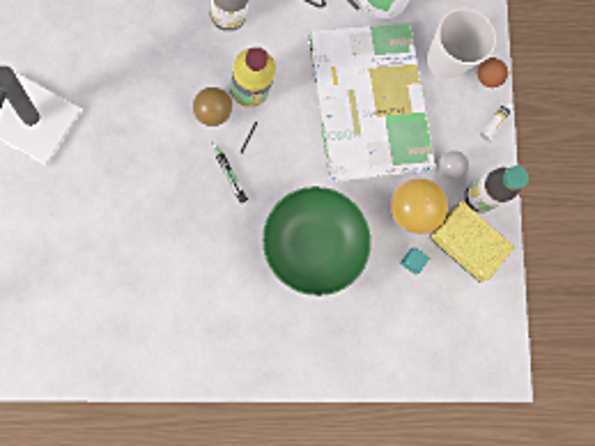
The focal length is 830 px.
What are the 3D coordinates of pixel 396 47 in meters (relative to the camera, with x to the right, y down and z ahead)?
(0.150, -0.266, 1.241)

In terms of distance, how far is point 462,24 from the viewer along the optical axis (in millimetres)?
1207

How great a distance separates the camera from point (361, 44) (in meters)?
1.24

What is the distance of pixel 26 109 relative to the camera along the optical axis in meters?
1.08

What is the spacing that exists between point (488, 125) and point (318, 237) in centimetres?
30.9

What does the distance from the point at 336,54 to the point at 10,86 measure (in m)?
0.48

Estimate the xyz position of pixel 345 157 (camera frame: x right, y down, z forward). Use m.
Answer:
(0.070, -0.096, 1.204)

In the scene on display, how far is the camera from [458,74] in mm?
1233

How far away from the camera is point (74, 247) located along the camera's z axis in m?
1.15

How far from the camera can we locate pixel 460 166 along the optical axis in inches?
47.00

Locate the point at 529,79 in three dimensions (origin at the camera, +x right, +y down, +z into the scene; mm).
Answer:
(551, -342, 1958)

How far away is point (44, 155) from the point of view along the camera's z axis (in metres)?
1.15

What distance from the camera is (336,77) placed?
122.2cm

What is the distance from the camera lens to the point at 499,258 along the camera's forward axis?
1182 millimetres
